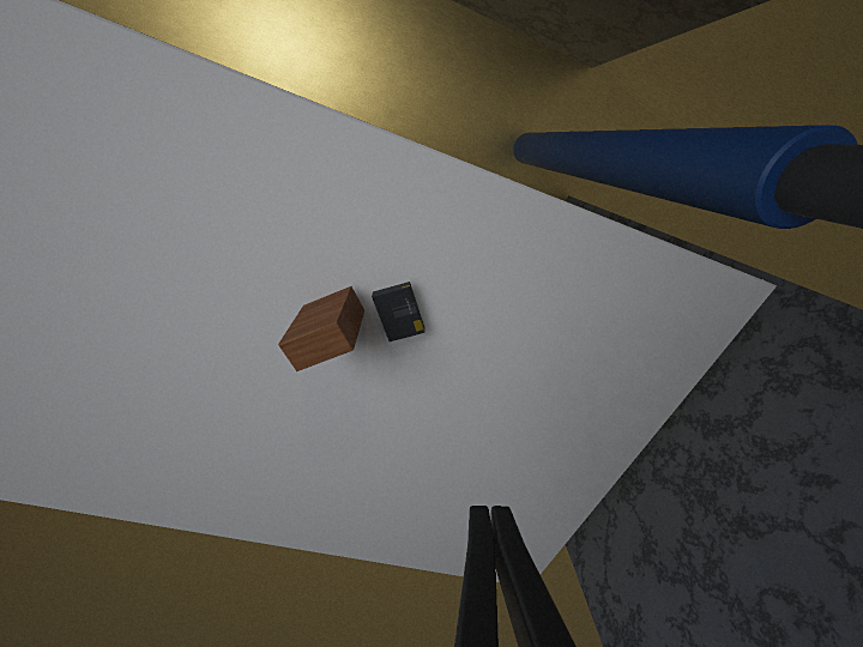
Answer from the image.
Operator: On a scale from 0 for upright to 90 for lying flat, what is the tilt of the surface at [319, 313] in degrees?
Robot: 0
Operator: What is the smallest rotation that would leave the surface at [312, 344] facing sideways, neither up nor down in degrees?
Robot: 90
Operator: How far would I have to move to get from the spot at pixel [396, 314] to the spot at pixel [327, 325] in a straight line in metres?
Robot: 0.09
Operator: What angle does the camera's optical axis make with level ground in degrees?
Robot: 63
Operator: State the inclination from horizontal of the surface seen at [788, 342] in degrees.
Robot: 90
